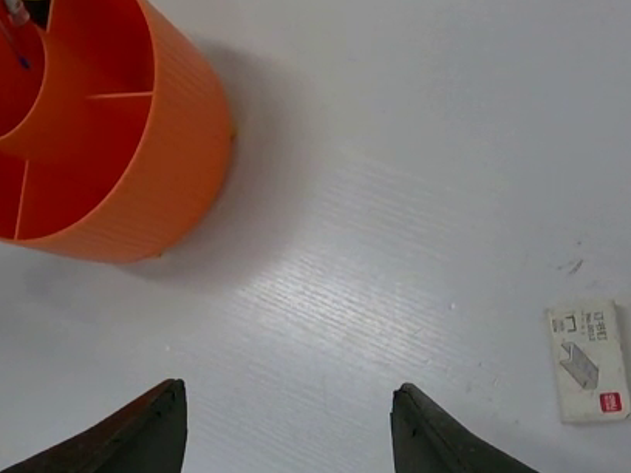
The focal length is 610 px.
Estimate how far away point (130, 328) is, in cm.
38.8
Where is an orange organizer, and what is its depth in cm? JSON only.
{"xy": [88, 155], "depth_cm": 31.1}
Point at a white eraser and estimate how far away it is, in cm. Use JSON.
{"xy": [586, 353], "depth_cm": 27.6}
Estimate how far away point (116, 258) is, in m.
0.348
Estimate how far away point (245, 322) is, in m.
0.358
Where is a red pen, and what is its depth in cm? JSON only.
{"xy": [10, 13], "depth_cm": 26.7}
